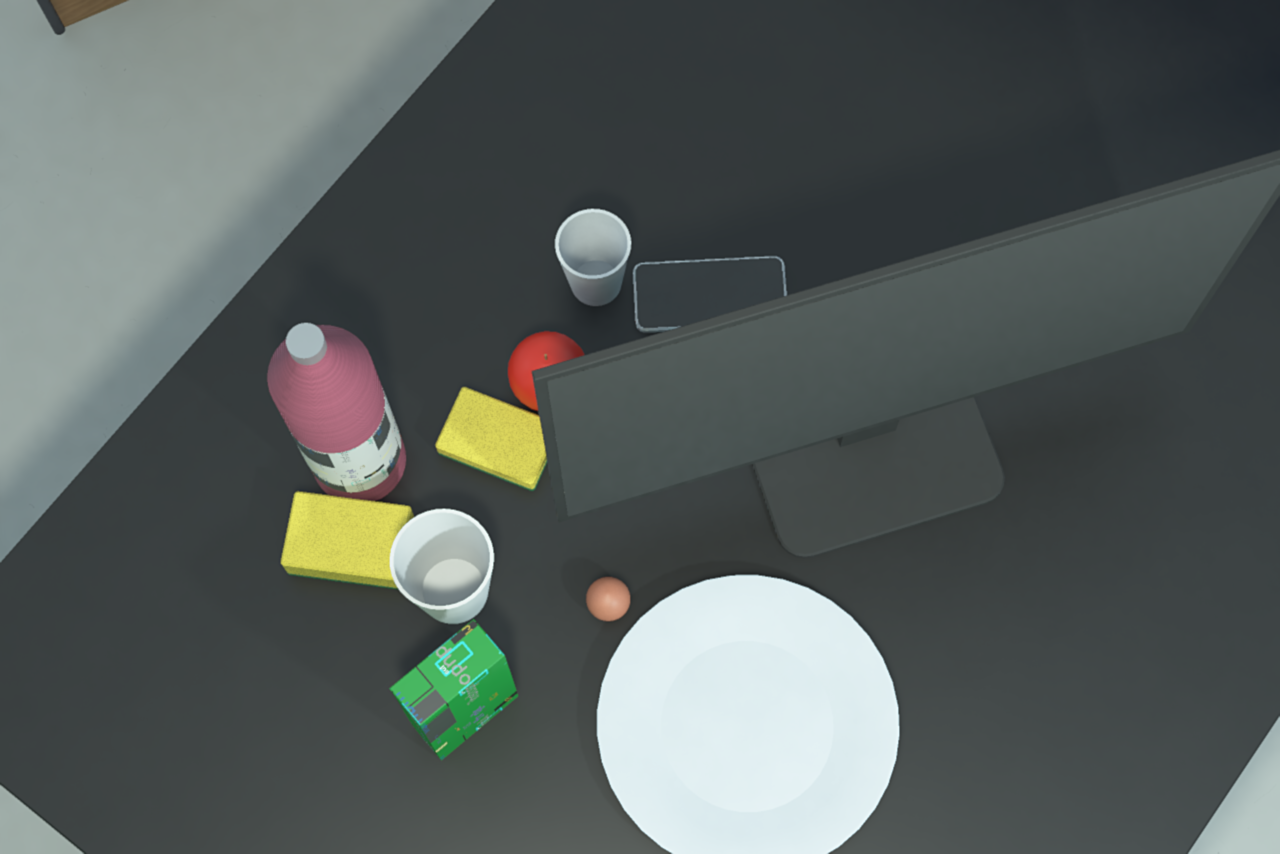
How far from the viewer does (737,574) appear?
1.910 m

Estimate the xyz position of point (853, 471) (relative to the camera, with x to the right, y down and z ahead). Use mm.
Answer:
(198, 41, 1930)

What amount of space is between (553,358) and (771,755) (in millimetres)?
409

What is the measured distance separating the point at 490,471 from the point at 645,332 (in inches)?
7.97

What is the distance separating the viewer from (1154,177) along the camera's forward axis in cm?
203.3

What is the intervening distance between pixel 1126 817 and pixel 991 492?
31.5 cm

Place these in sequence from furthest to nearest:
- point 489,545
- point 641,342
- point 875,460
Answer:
point 875,460
point 489,545
point 641,342

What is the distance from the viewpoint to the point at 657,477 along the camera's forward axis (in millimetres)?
1813

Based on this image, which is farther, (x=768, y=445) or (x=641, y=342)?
(x=768, y=445)

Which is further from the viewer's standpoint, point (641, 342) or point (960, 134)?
point (960, 134)

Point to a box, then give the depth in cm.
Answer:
[456, 689], 170.4 cm

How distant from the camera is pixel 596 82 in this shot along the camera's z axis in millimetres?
2072

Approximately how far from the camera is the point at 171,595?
75.17 inches

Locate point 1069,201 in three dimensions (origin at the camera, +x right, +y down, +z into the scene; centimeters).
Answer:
(41.8, -22.0, 202.6)

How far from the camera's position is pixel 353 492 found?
1.899 metres

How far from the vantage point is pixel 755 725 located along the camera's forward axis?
1.861 meters

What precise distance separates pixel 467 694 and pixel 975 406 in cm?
56.2

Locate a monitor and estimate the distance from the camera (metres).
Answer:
[892, 365], 1.721 metres

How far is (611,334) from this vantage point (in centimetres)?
198.7
